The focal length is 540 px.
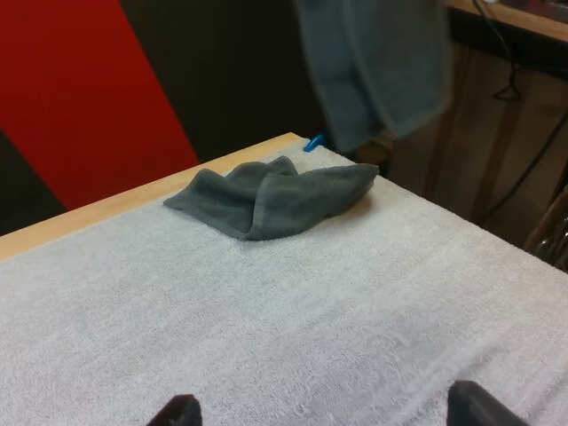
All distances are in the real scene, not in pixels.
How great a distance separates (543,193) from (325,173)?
2.873 ft

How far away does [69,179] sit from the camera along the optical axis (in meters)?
1.12

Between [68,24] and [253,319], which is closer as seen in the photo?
[253,319]

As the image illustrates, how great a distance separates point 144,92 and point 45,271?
63.1cm

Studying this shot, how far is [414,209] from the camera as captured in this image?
73.4 cm

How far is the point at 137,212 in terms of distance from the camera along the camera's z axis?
0.69 m

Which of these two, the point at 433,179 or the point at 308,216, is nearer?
the point at 308,216

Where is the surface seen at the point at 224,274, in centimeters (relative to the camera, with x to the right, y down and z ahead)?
(-8.1, 5.8, 60.7)

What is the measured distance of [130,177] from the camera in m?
1.22

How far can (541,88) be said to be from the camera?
1.25 m

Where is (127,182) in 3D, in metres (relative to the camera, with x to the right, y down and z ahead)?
(-0.378, -0.091, 1.218)

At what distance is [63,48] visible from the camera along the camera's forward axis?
977mm

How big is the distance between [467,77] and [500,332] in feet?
3.35

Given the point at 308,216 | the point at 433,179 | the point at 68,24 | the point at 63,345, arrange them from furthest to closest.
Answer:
the point at 433,179
the point at 68,24
the point at 308,216
the point at 63,345

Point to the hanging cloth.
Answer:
(377, 67)

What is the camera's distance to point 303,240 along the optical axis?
66.7 centimetres

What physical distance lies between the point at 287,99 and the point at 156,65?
15.74 inches

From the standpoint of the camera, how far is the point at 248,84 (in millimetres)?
1304
